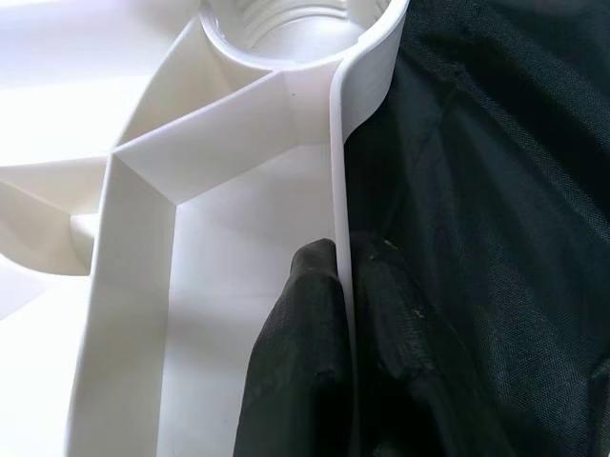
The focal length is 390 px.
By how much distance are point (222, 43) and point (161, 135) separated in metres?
0.038

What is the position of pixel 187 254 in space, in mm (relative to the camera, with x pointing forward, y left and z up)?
(135, 42, -10)

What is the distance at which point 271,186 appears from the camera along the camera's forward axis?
0.134 m

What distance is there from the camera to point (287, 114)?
11.8 centimetres

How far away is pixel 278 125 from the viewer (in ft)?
0.400

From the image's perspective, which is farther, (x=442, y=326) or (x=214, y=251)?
(x=214, y=251)

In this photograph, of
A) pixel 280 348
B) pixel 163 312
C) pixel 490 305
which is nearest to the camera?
pixel 280 348

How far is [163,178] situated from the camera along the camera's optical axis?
0.426 ft

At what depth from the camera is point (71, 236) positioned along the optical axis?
0.505 ft

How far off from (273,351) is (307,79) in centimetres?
7.5

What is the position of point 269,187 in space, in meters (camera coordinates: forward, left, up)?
(0.134, 0.013, 0.014)

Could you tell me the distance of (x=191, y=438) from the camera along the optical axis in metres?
0.110

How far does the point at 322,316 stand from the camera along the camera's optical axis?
6.2cm

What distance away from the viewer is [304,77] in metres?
0.105

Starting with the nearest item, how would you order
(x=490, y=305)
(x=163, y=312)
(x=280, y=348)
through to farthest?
1. (x=280, y=348)
2. (x=490, y=305)
3. (x=163, y=312)

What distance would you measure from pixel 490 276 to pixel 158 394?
102mm

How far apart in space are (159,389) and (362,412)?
0.076m

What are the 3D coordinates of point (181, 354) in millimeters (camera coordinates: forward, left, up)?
(121, 40, -40)

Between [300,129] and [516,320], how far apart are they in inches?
3.25

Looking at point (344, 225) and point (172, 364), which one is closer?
point (344, 225)

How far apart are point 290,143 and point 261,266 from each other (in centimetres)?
4.3

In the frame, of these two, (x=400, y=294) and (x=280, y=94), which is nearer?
(x=400, y=294)

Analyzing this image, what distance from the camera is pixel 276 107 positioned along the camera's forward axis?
0.114 metres
